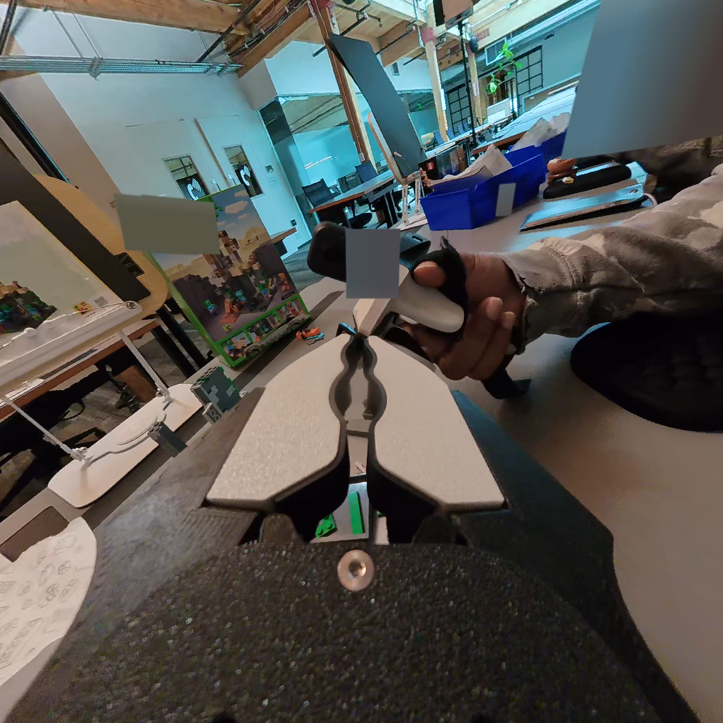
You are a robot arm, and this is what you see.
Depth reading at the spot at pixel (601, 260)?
It's roughly 22 cm from the lens.
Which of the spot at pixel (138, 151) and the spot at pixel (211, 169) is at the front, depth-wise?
Closer: the spot at pixel (138, 151)
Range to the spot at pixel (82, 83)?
353 cm or so.
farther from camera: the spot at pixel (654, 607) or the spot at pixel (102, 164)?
I'd go with the spot at pixel (102, 164).
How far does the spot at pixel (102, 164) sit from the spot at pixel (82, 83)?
That's roughly 84 cm.
